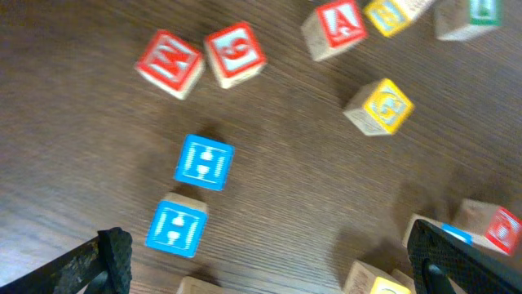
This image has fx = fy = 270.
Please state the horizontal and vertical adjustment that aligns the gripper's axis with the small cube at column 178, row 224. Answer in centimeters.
The gripper should go 5.1 cm to the left and 4.4 cm down.
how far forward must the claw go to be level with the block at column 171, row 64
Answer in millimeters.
Something like 100 mm.
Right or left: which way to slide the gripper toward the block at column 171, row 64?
Left, judging by the image.
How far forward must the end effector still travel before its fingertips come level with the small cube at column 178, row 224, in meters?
0.057 m in the pointing direction.
